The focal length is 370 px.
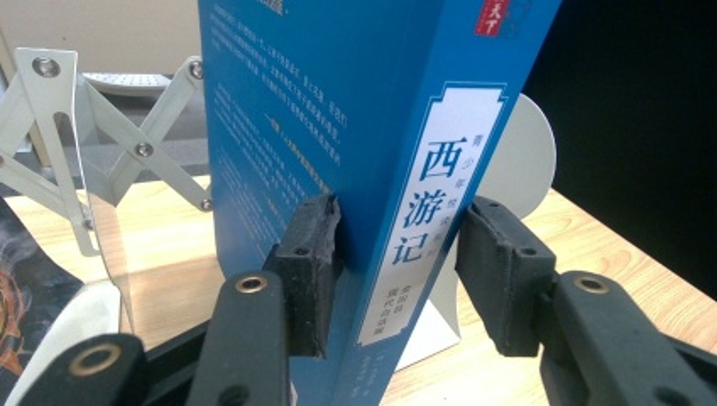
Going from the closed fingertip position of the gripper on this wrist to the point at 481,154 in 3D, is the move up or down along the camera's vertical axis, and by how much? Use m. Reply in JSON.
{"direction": "up", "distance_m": 0.018}

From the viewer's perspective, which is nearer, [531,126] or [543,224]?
[531,126]

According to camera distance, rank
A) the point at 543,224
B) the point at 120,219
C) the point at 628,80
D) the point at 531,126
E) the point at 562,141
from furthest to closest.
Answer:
the point at 562,141, the point at 628,80, the point at 543,224, the point at 120,219, the point at 531,126

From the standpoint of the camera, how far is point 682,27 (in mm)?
808

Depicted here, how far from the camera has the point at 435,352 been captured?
0.842 feet

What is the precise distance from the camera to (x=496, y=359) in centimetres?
26.3

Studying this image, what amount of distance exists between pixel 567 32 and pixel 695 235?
2.249 ft

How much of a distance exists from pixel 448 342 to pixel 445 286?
0.130 feet

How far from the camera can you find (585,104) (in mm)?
1033

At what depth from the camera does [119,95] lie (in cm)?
169.7

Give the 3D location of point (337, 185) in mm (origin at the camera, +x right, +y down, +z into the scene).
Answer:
(-6, -4, 92)

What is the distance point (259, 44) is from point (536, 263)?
0.118 metres

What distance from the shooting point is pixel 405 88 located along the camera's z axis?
0.215 ft

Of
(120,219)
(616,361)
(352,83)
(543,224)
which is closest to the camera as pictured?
(616,361)

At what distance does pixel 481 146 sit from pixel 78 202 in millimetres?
241

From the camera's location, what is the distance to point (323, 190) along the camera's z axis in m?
0.098

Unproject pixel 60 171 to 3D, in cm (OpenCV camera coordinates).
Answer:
(-16.9, -1.8, 20.5)

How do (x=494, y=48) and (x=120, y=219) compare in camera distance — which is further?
(x=120, y=219)

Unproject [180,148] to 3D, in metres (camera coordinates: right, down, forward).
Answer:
(-0.727, -0.223, 1.481)

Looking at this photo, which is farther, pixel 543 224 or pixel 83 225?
pixel 543 224

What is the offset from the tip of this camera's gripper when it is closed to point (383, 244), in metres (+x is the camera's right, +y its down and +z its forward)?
(-0.004, 0.002, -0.031)

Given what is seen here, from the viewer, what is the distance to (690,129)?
2.574 feet

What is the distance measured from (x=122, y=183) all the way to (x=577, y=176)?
112.9 cm

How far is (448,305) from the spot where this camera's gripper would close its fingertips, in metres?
0.185

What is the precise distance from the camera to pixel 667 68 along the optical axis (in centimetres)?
83.3

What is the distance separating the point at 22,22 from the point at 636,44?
1627mm

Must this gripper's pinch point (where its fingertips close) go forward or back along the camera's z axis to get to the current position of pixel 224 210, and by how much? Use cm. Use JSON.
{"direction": "forward", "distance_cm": 12.7}
